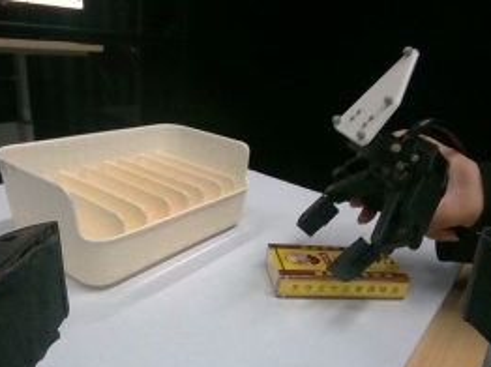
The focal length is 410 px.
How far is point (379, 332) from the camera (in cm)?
32.9
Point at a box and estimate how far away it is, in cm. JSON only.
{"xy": [297, 263], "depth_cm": 36.9}
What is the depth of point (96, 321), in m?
0.306
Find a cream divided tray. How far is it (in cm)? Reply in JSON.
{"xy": [139, 188], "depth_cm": 38.7}
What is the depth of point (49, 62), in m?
1.863
